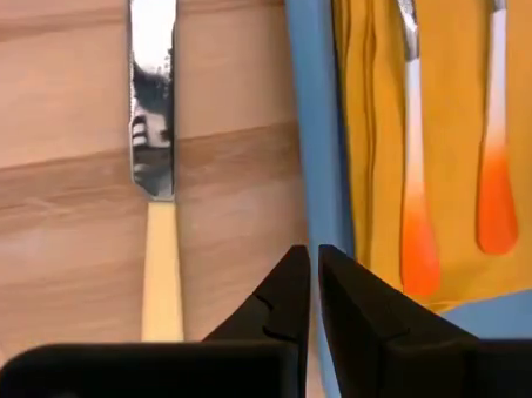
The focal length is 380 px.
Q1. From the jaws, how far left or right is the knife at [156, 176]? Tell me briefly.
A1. Something like 0.057 m left.

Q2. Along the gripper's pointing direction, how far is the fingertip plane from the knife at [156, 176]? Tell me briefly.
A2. Around 0.046 m forward.

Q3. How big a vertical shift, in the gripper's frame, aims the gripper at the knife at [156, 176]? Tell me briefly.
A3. Around 0.010 m up, I think.

